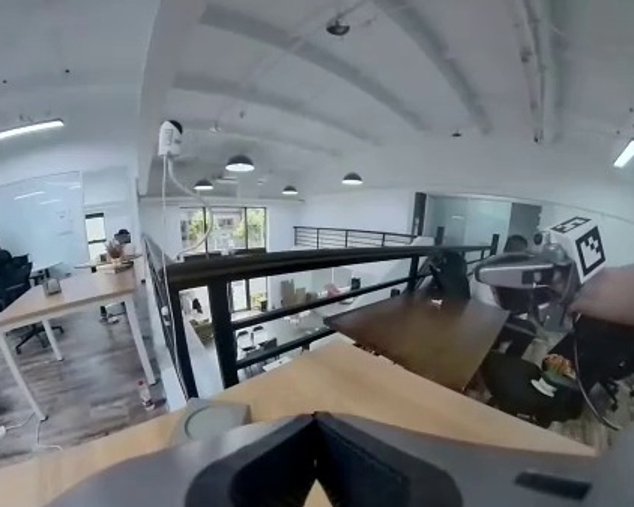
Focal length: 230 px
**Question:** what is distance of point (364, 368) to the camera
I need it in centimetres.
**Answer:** 57 cm

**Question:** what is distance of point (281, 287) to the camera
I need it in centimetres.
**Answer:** 898 cm

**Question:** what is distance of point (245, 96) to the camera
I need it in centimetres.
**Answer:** 379 cm

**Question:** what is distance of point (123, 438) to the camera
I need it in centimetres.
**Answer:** 26 cm

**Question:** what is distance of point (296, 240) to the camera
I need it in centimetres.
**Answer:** 798 cm

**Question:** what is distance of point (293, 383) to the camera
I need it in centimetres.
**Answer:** 50 cm

